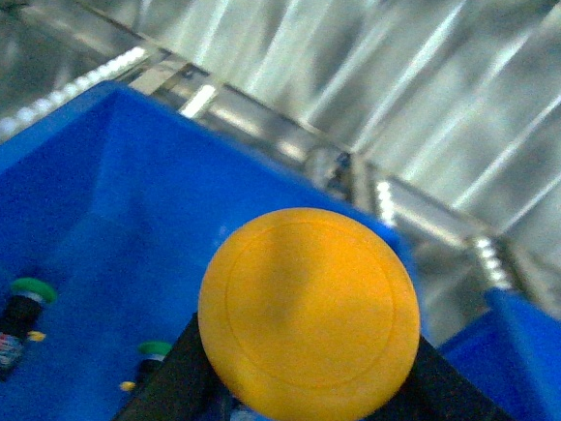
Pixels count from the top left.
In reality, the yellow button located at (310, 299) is 4.0 cm wide.
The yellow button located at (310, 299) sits 6.8 cm from the camera.
